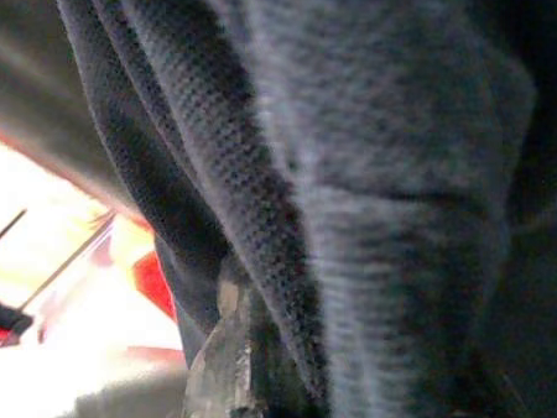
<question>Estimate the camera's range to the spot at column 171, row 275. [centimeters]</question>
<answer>11.6 centimeters</answer>
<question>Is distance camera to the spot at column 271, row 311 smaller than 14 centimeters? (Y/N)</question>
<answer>Y</answer>
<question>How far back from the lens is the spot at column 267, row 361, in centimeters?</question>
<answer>6.2 centimeters</answer>
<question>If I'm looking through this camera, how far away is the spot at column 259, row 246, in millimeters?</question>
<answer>60 millimeters</answer>
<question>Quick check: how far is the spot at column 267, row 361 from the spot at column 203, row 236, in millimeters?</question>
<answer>50 millimeters</answer>
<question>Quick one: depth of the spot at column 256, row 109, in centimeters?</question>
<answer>5.8 centimeters</answer>
